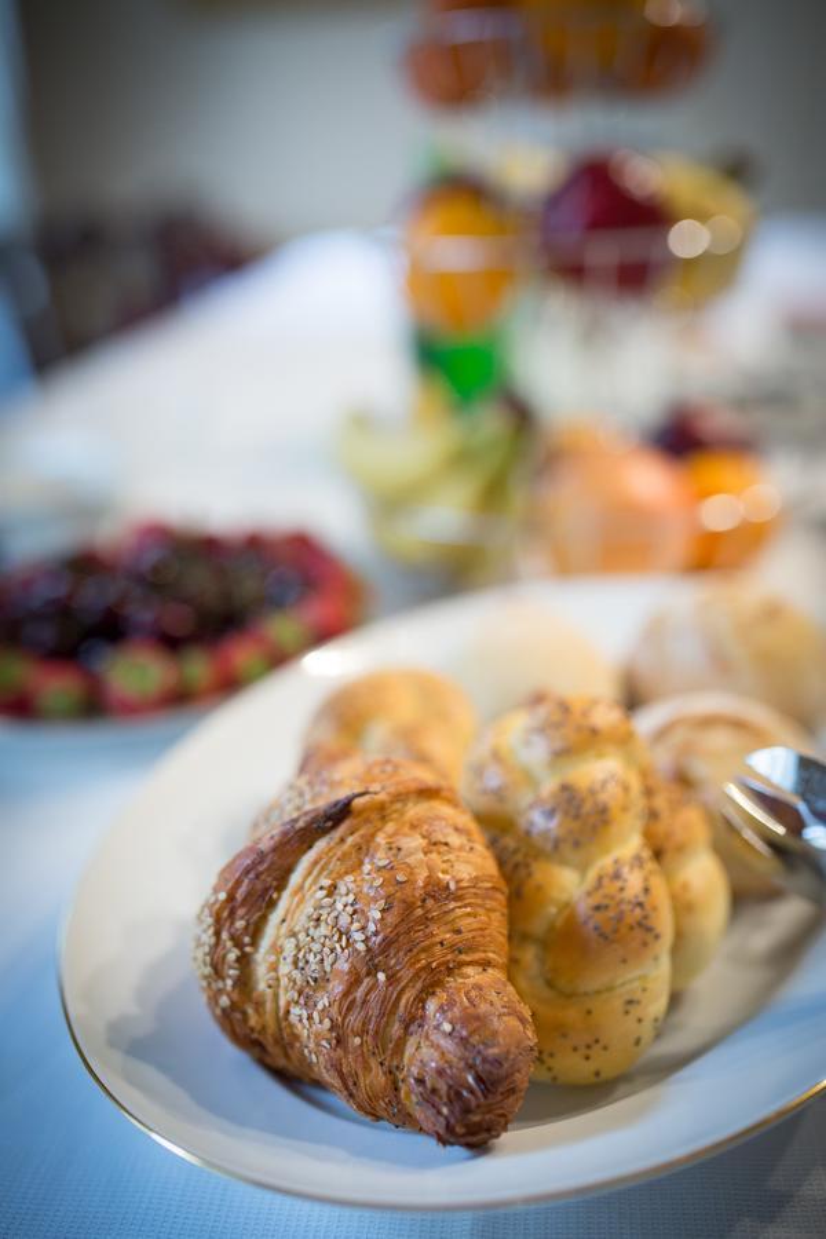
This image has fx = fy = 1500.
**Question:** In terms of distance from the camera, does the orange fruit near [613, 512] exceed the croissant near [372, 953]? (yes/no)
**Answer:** yes

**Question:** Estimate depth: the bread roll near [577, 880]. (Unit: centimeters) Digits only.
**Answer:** 40.7

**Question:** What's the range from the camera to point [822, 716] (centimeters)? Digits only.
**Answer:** 52.8

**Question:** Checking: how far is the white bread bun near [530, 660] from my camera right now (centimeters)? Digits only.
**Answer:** 53.8

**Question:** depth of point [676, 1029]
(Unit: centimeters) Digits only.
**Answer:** 42.4

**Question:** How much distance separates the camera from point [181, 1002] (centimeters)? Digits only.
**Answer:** 42.5

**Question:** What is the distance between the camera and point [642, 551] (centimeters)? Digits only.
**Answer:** 64.8

